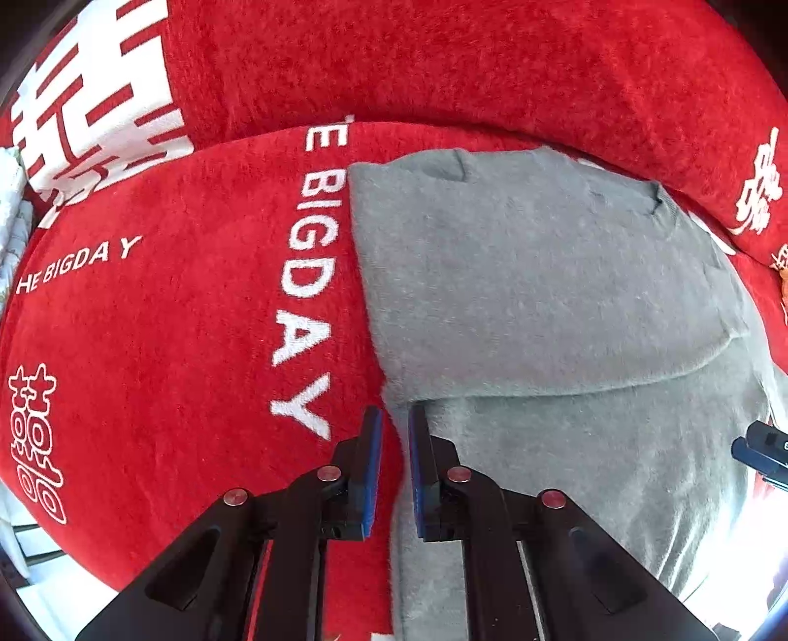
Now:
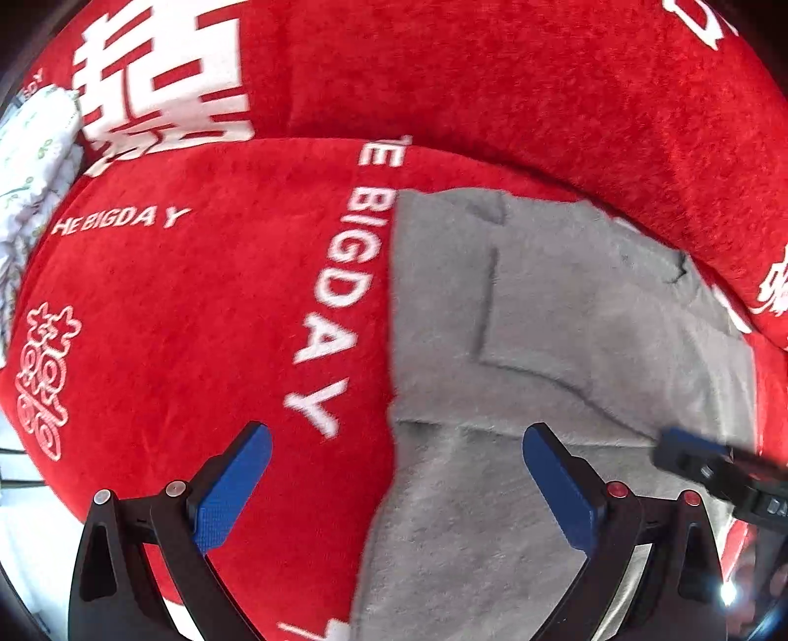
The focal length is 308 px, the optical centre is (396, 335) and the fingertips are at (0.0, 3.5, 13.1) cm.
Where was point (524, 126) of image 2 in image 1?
[468, 81]
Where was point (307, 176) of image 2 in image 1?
[252, 175]
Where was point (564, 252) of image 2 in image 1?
[535, 199]
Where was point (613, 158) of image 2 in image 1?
[566, 98]
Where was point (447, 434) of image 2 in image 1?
[452, 409]
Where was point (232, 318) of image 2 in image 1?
[201, 338]
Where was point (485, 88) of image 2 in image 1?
[421, 50]
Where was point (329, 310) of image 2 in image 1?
[297, 303]
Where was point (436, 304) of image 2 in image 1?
[410, 276]
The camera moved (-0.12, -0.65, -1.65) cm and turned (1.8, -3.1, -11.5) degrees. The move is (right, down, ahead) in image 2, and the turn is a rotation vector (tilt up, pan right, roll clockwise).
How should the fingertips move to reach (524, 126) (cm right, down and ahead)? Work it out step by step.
In image 1: (468, 81)
Lens distortion: too large to triangulate
Depth by eye ≈ 19.3 cm
Right of the camera ≈ 10.5 cm
Down from the camera ≈ -17.1 cm
Offset = (right, down, depth) - fingertips = (10.5, -17.1, 19.3) - (0.0, 3.5, 13.1) = (10.5, -20.6, 6.2) cm
Between the fingers? no
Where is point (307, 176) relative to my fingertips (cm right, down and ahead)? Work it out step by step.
In image 1: (252, 175)
Lens distortion: too large to triangulate
Depth by eye ≈ 24.1 cm
Right of the camera ≈ -8.1 cm
Down from the camera ≈ -14.2 cm
Offset = (right, down, depth) - fingertips = (-8.1, -14.2, 24.1) - (0.0, 3.5, 13.1) = (-8.1, -17.7, 11.0) cm
Between the fingers? no
